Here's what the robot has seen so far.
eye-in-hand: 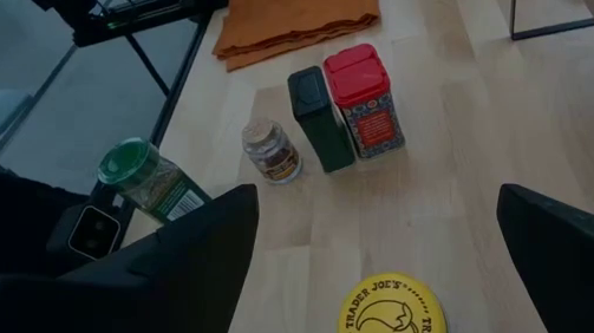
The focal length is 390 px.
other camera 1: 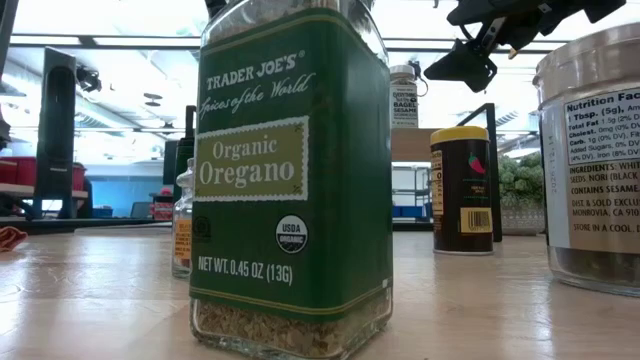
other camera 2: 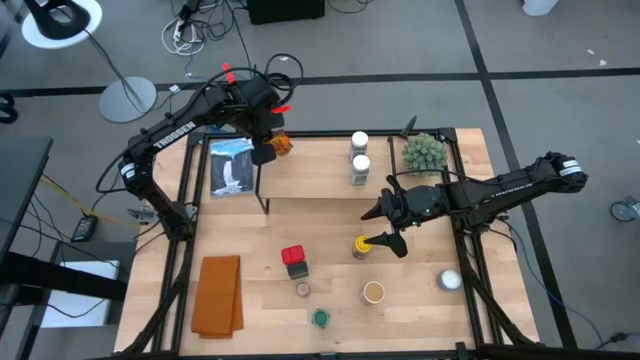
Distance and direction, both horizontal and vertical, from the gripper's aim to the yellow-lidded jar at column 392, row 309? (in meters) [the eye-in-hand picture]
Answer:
0.012 m right / 0.075 m down
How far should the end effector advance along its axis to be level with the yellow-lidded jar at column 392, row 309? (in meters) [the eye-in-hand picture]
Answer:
0.036 m
